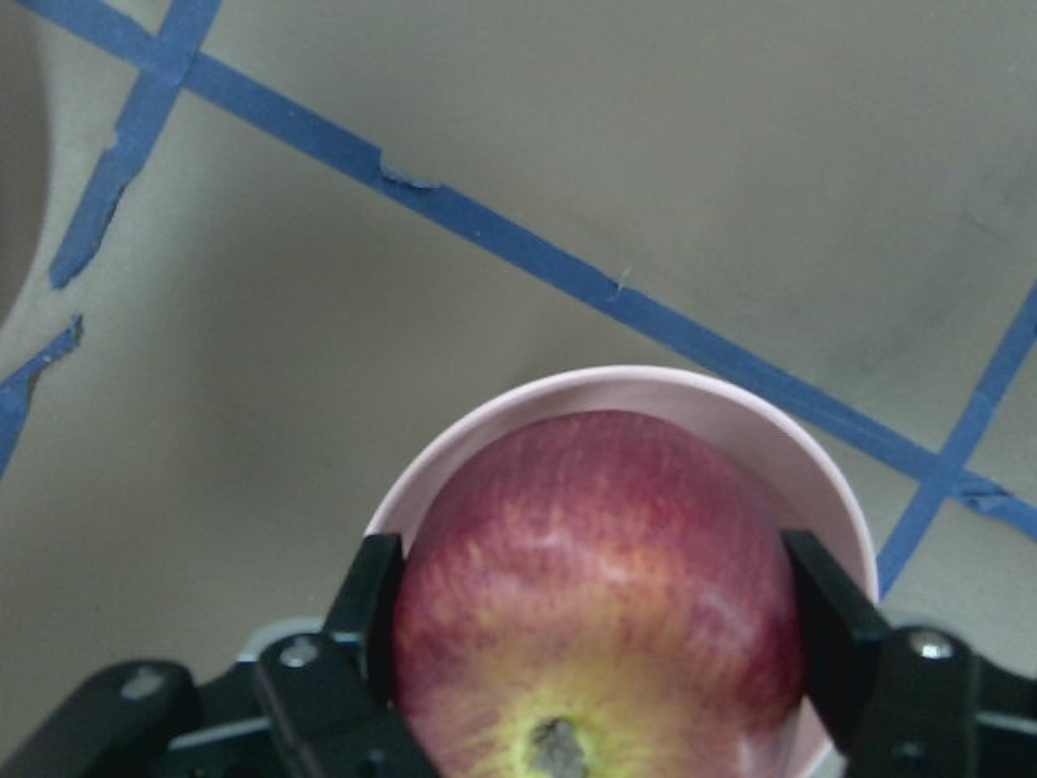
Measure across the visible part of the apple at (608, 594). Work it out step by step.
Real size ≈ 6.7 cm
Opposite edges: (399, 594), (793, 594)
Size in pixels = 793 − 399 = 394 px
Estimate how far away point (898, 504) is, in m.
0.23
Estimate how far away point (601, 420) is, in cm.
15.1
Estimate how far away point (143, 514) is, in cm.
20.1
